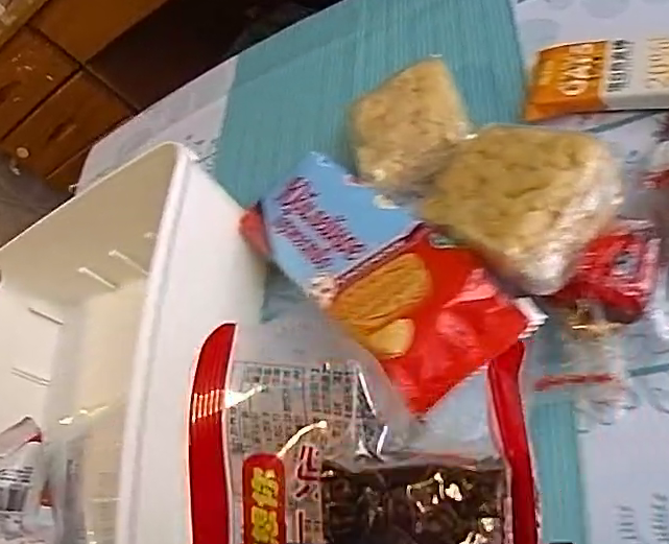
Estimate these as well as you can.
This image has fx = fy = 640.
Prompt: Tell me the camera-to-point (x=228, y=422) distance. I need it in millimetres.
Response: 136

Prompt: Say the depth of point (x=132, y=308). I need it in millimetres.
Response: 439

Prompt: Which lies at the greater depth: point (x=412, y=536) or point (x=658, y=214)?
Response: point (x=658, y=214)

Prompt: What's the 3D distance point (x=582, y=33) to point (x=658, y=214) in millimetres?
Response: 150

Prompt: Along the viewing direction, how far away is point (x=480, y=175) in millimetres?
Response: 269

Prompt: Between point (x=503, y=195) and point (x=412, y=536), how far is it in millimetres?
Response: 172

